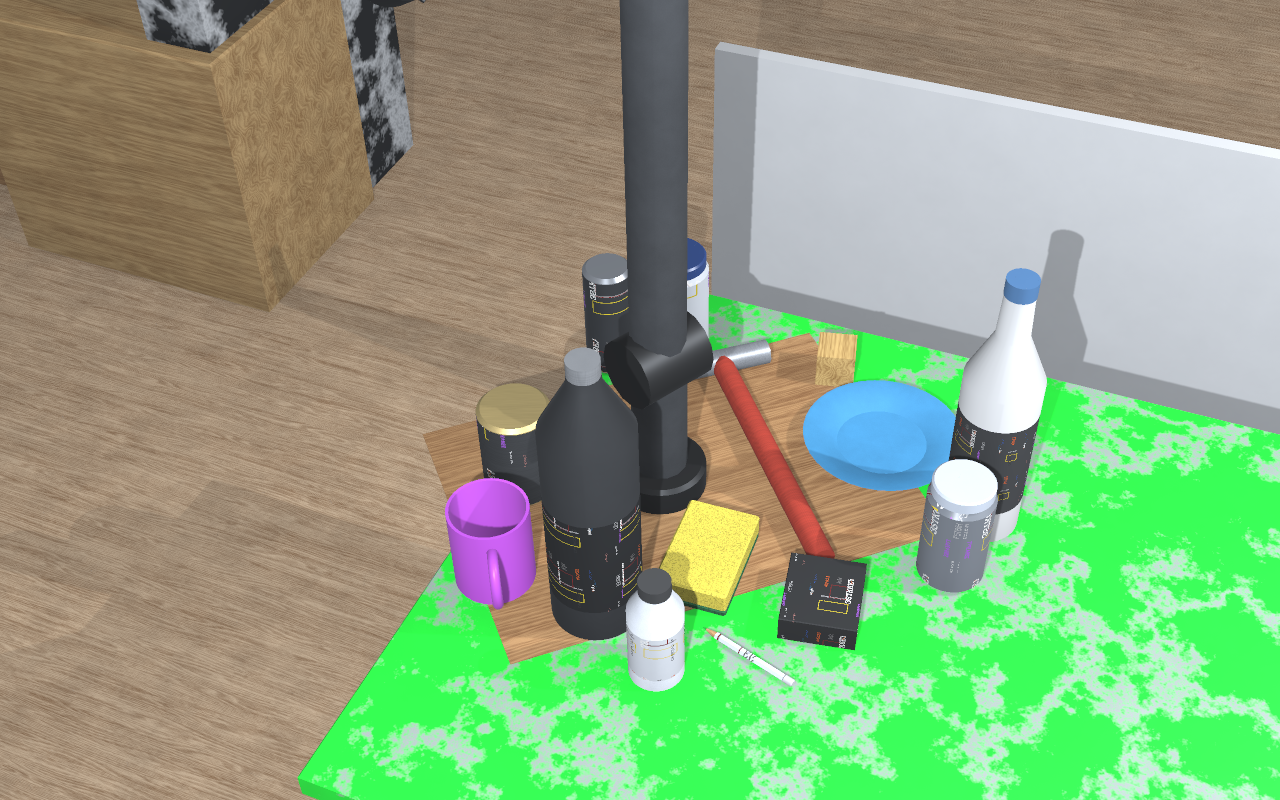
<question>From where this photo was taken, how far away is the spot at pixel (614, 544)?</question>
<answer>4.4 feet</answer>
<question>From where this photo was taken, how far away is the spot at pixel (777, 521)?</question>
<answer>5.0 feet</answer>
<question>From where this photo was taken, how far away is the block at (835, 359)?</question>
<answer>5.4 feet</answer>
<question>From where this photo was taken, how far away is the bottle at (590, 500)?</question>
<answer>4.3 feet</answer>
